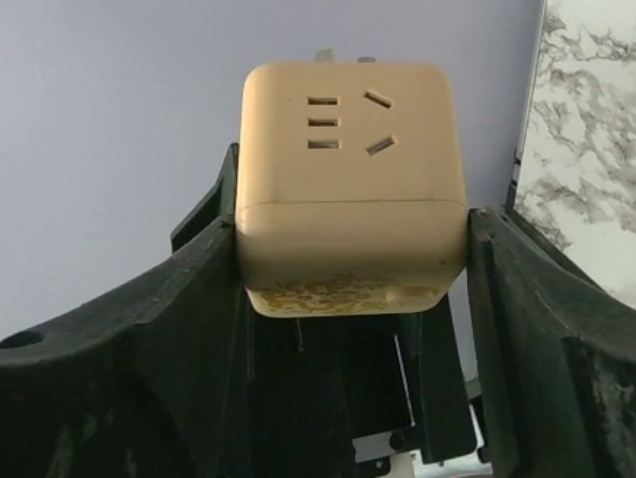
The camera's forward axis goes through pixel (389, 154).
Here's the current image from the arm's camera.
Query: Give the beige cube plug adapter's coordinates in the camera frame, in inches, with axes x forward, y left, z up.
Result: (5.1, 0.3, -0.5)
